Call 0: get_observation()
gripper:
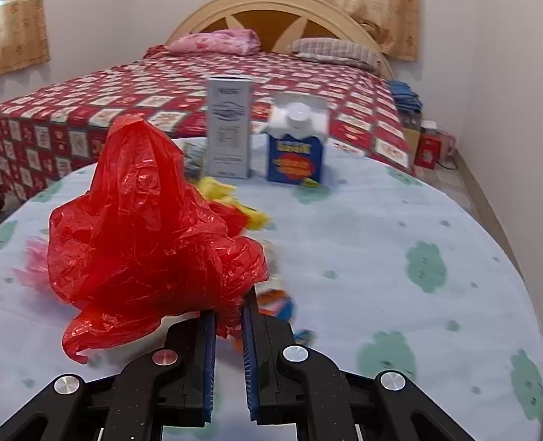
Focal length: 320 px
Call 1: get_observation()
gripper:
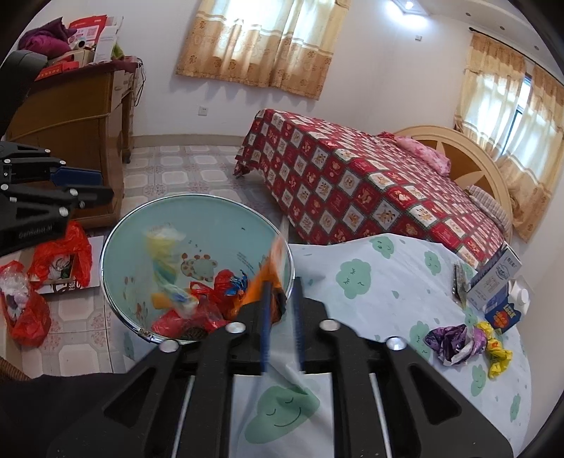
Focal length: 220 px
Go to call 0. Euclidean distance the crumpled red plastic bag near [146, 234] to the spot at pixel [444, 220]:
36.9 centimetres
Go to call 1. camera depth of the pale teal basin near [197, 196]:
29.6 centimetres
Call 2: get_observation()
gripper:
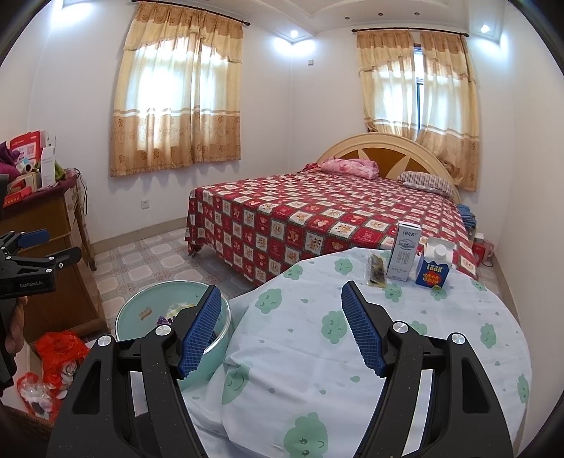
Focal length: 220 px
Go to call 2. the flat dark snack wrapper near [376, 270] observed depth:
45.7 centimetres
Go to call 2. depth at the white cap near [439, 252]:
37.9 centimetres
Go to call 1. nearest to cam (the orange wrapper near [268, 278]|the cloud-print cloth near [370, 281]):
the orange wrapper
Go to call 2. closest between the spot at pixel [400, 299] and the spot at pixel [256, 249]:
the spot at pixel [400, 299]
